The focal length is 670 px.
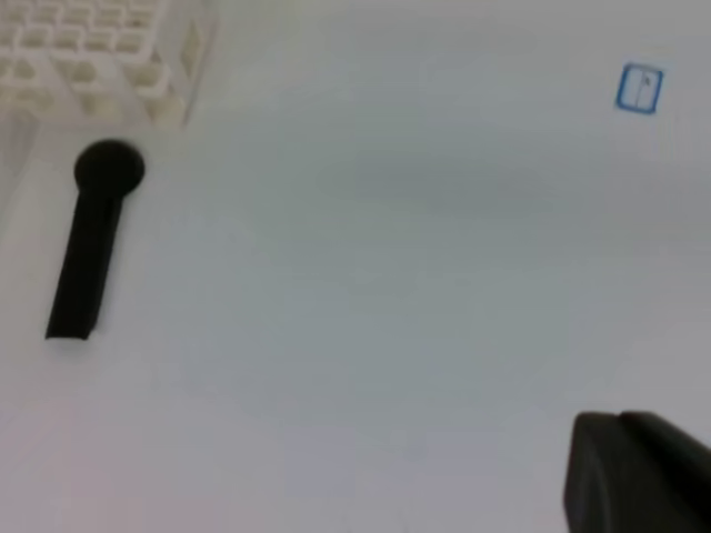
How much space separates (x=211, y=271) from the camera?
0.392 metres

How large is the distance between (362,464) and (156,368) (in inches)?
4.89

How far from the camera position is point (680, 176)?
0.408 m

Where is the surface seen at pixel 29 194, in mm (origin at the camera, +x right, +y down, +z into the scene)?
(-188, -55, 408)

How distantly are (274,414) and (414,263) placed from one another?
0.117m

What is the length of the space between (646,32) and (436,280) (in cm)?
22.5

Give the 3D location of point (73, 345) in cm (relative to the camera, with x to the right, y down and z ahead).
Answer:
(-14.9, 3.3, 37.7)

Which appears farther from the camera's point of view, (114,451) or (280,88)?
(280,88)

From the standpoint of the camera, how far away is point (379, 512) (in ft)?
1.132

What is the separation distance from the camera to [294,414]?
36.2 cm

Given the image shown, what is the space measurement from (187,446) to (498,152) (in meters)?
0.251

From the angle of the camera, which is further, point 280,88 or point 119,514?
point 280,88

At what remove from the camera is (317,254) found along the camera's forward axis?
1.295ft

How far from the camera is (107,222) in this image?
396 mm

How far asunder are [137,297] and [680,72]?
36.5 centimetres

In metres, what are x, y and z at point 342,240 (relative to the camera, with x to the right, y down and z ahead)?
(0.000, -0.027, 0.397)

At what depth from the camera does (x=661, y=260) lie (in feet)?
1.279

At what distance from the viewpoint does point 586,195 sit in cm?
40.5

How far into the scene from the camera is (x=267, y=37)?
0.454m

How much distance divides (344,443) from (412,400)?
0.043m
